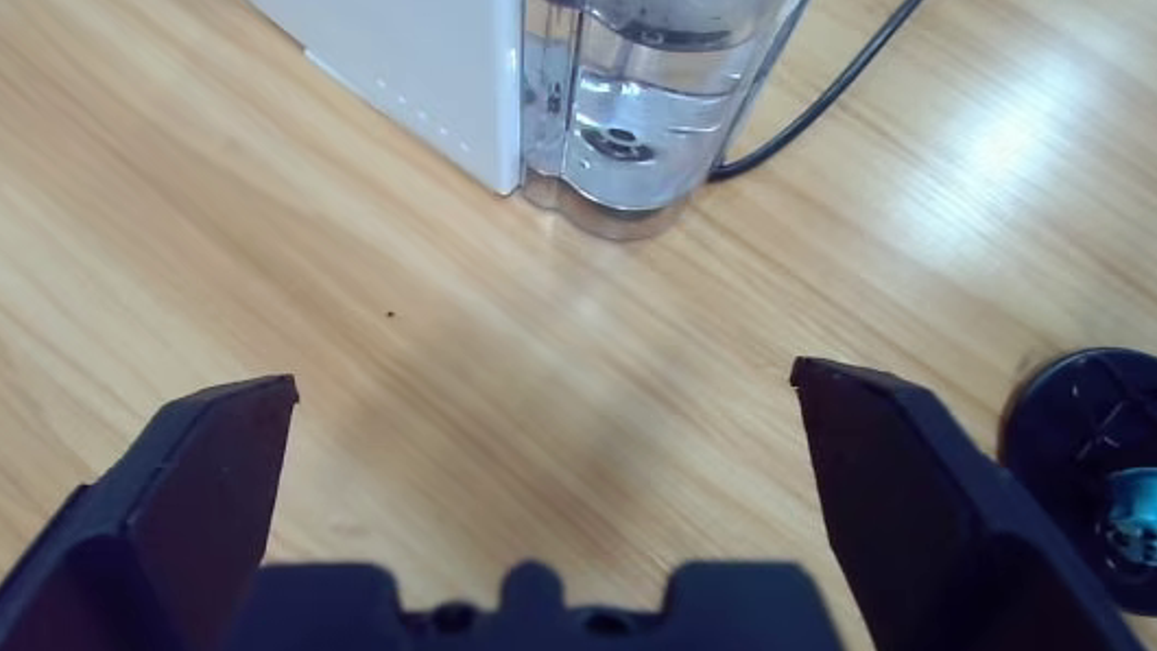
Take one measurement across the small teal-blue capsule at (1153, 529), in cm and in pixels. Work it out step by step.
Real size ≈ 3.5 cm
Edge pixels: (1153, 468), (1153, 566)
Size in pixels = 566 − 468 = 98 px
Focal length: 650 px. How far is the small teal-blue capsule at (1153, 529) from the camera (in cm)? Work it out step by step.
Distance from the camera = focal length × real size / size in pixels = 650 × 3.5 / 98 = 23.2 cm
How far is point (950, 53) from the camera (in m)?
0.319
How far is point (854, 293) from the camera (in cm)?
28.5
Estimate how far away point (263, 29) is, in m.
0.314
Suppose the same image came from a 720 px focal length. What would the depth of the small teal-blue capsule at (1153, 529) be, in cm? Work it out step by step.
Distance from the camera = focal length × real size / size in pixels = 720 × 3.5 / 98 = 25.7 cm
